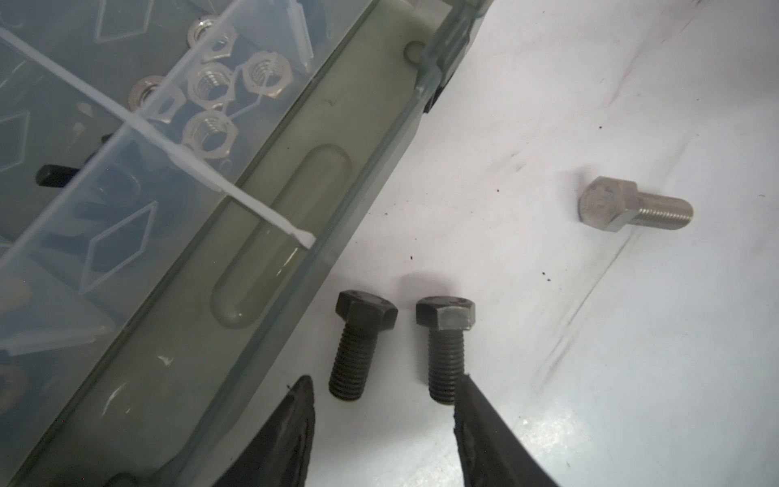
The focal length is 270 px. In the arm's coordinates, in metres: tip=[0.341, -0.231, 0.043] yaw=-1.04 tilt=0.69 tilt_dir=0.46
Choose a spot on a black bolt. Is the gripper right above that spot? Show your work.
Black bolt: at (369, 313)
Where the gripper would land: (379, 369)
Error right in the picture ≈ -0.005 m
Error up in the picture ≈ 0.025 m
Picture right, in the arm's axes = (cos(yaw), sin(yaw)) = (cos(-1.04), sin(-1.04)) = (0.506, -0.862)
Picture up, in the arm's axes = (-sin(yaw), cos(yaw)) = (0.862, 0.506)
Move = error right * picture right + error up * picture up = -0.005 * (0.506, -0.862) + 0.025 * (0.862, 0.506) = (0.019, 0.017) m
New position = tip + move = (0.341, -0.231) + (0.019, 0.017) = (0.360, -0.214) m
Distance to move = sqrt(0.019^2 + 0.017^2) = 0.025 m
Lined up (within 0.02 m)? 0.025 >= 0.02, so no
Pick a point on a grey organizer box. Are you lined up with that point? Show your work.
Grey organizer box: at (158, 289)
Where the gripper would land: (379, 369)
Error right in the picture ≈ -0.103 m
Error up in the picture ≈ 0.035 m
Picture right, in the arm's axes = (cos(yaw), sin(yaw)) = (cos(-1.04), sin(-1.04)) = (0.506, -0.862)
Picture up, in the arm's axes = (-sin(yaw), cos(yaw)) = (0.862, 0.506)
Move = error right * picture right + error up * picture up = -0.103 * (0.506, -0.862) + 0.035 * (0.862, 0.506) = (-0.022, 0.106) m
New position = tip + move = (0.341, -0.231) + (-0.022, 0.106) = (0.319, -0.125) m
Distance to move = sqrt((-0.022)^2 + 0.106^2) = 0.108 m
Lined up (within 0.02 m)? 0.108 >= 0.02, so no
